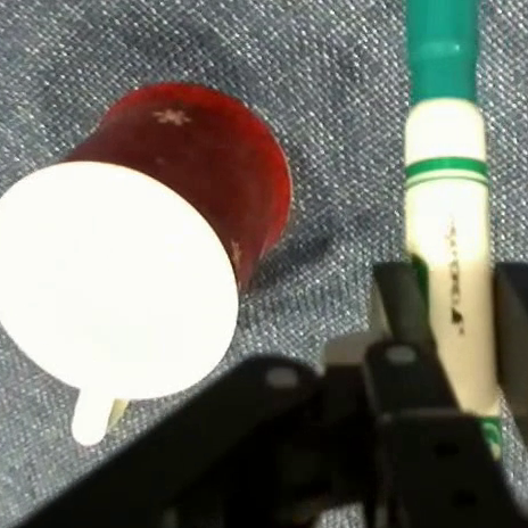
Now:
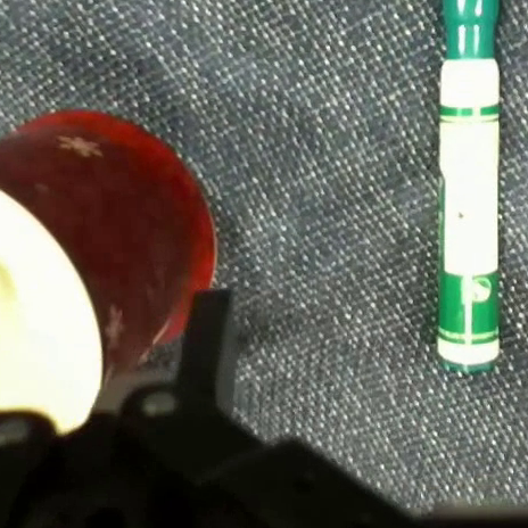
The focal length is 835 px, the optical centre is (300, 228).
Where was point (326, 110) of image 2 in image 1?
[359, 47]
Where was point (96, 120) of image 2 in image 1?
[174, 90]
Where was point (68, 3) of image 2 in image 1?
out of view
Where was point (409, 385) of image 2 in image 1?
hidden
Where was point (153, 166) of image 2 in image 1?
[229, 120]
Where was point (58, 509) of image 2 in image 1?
on the gripper
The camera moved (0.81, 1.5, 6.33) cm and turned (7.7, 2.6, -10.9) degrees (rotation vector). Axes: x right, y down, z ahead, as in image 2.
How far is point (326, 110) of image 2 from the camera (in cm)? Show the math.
In image 1: (359, 47)
Lens distortion: small
Without the rotation = (359, 47) rotated by (-7.7, -2.6, 10.9) degrees = (342, 172)
Disparity in y = 172 - 110 = 62 px
Pixels from centre = 172 - 228 = -56 px
Depth = (focal length * move down - pixels from centre * move ahead) / disparity = (835 * 1.5 - (-56) * 6.33) / 62 = (1252.5 - (-354.48)) / 62 = 1606.98 / 62 = 25.9 cm
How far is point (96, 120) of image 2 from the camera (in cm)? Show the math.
In image 1: (174, 90)
Lens distortion: small
Without the rotation = (174, 90) rotated by (-7.7, -2.6, 10.9) degrees = (155, 178)
Disparity in x = 155 - 96 = 59 px
Pixels from centre = 155 - 300 = -145 px
Depth = (focal length * move right - pixels from centre * move ahead) / disparity = (835 * 0.81 - (-145) * 6.33) / 59 = (676.35 - (-917.85)) / 59 = 1594.2 / 59 = 27.0 cm
